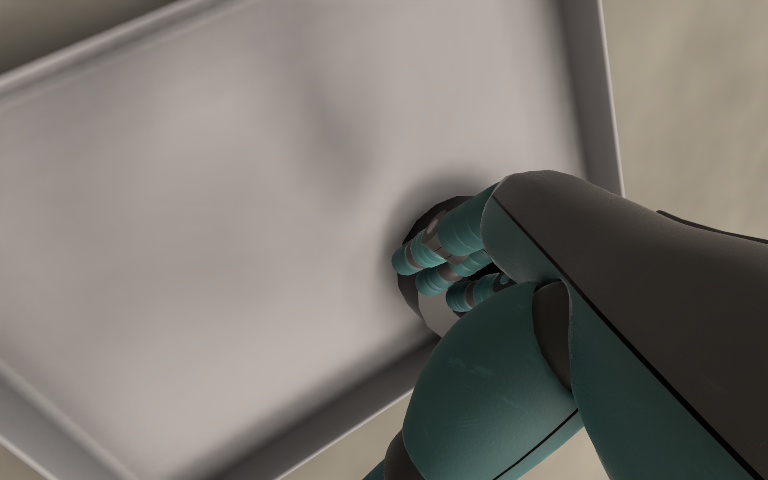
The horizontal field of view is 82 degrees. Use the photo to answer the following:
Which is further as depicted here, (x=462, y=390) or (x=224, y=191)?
(x=224, y=191)

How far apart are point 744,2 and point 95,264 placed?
0.458 metres

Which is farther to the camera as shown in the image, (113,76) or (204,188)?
(204,188)

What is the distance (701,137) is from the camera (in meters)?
0.355

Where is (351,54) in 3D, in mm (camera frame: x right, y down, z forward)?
(-17, -95, 226)

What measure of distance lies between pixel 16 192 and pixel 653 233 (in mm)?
237

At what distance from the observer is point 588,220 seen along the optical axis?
85 mm

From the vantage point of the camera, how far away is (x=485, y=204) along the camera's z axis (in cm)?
12.7

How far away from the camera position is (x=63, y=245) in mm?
205

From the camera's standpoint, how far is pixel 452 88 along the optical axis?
254 mm

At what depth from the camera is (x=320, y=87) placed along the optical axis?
0.226 m

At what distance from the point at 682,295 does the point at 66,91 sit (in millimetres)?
227

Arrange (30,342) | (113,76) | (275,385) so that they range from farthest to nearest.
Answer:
(275,385)
(30,342)
(113,76)

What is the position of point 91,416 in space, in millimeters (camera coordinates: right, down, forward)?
(-158, 95, 238)

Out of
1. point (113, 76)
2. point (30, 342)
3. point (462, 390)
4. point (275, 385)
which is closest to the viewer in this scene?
point (462, 390)

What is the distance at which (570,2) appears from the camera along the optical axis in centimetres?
25.0

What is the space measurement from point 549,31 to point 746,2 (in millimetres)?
184

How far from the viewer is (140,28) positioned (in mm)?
165

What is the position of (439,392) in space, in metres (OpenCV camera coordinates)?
(0.011, 0.030, 0.086)

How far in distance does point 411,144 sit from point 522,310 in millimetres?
188

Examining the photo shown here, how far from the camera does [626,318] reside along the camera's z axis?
0.206 ft

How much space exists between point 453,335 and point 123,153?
184mm
